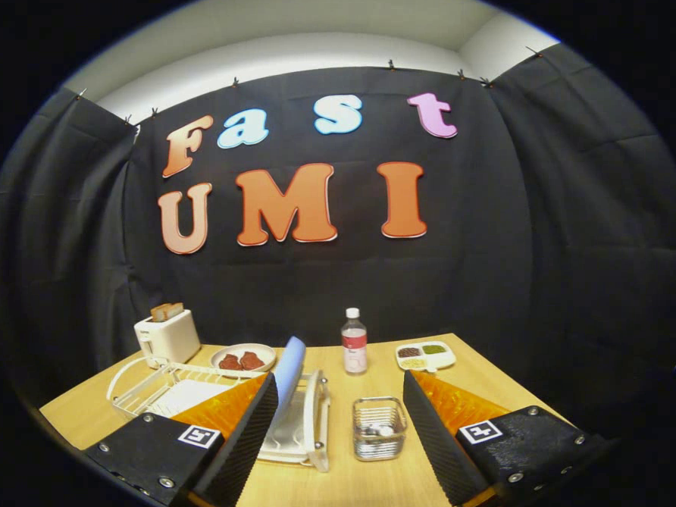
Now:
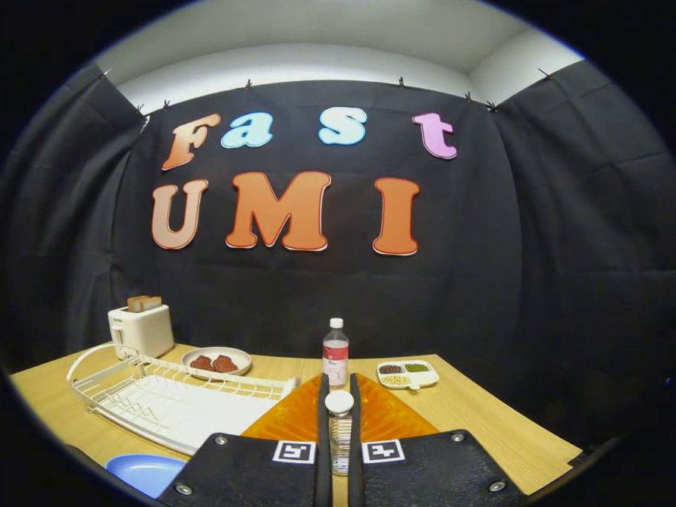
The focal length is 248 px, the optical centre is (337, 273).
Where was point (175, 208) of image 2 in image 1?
[183, 214]
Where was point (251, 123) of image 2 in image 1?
[245, 121]
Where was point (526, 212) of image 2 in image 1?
[531, 188]
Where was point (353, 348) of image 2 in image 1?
[371, 335]
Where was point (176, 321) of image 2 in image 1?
[199, 324]
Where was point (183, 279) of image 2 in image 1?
[201, 281]
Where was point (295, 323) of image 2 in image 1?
[313, 313]
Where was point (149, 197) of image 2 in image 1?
[155, 206]
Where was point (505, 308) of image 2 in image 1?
[517, 285]
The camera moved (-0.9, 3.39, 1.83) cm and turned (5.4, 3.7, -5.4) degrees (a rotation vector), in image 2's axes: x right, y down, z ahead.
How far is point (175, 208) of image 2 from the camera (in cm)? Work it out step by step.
Same point in image 1: (183, 214)
Lens distortion: too large to triangulate
Estimated depth ≈ 78.1 cm
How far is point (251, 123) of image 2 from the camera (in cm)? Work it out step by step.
Same point in image 1: (245, 121)
Lens distortion: too large to triangulate
Estimated depth ≈ 78.5 cm
